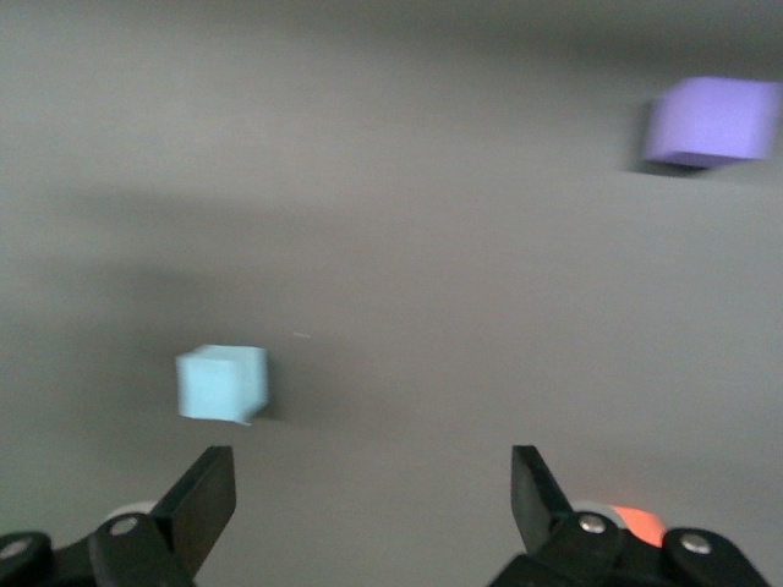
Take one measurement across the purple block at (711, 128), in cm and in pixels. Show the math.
Real size ~ 7.3 cm
Opposite edges: (708, 167), (716, 78)
Size in pixels = sqrt((716 - 708)**2 + (167 - 78)**2) = 89 px
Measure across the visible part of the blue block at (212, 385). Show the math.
Real size ~ 8.9 cm
Opposite edges: (179, 385), (266, 385)
Size in pixels = 266 - 179 = 87 px
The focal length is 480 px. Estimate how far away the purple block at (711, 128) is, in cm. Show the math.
Depth = focal length * real size / size in pixels = 480 * 7.3 / 89 = 39.4 cm
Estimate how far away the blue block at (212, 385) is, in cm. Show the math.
Depth = focal length * real size / size in pixels = 480 * 8.9 / 87 = 49.1 cm
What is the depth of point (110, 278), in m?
0.522
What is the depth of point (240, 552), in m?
0.548
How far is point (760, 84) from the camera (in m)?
0.379
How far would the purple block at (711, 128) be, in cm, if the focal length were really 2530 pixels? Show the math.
Depth = focal length * real size / size in pixels = 2530 * 7.3 / 89 = 207.5 cm
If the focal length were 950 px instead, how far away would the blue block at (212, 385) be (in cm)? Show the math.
Depth = focal length * real size / size in pixels = 950 * 8.9 / 87 = 97.2 cm
